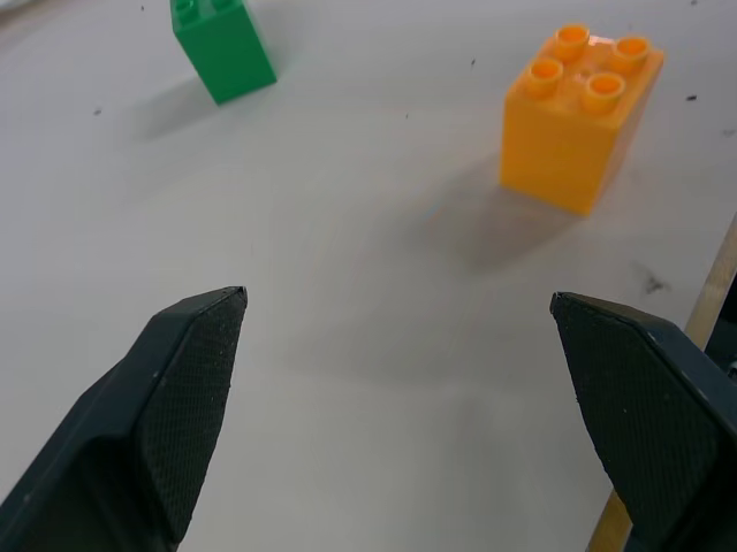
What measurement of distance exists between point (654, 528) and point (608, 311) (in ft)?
0.117

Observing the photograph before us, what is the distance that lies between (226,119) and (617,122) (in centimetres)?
17.2

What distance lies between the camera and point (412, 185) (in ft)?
0.540

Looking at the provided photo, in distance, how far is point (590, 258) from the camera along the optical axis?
0.137 metres

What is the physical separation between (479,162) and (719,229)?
75 mm

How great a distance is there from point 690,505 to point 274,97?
0.215m

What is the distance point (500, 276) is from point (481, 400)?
41 mm

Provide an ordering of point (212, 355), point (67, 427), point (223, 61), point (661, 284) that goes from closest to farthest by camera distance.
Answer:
point (67, 427) < point (212, 355) < point (661, 284) < point (223, 61)

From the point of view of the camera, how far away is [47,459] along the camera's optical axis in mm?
55

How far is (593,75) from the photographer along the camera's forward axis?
13.1cm

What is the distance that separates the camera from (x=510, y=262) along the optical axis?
0.141 m

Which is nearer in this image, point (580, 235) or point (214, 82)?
point (580, 235)

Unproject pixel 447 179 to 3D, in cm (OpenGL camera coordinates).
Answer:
(2.8, 3.5, -16.2)

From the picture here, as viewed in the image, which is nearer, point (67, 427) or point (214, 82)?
point (67, 427)

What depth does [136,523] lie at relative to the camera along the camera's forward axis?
0.201 feet

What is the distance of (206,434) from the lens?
76 millimetres

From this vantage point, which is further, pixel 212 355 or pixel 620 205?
pixel 620 205

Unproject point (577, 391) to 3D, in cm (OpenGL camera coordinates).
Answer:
(4.2, -2.3, -9.0)

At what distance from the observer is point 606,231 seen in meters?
0.140

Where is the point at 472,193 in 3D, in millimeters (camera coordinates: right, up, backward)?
(36, 29, -157)

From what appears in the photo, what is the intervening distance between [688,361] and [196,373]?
74 millimetres

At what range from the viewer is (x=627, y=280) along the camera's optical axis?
0.131m

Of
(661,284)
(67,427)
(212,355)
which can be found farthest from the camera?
(661,284)
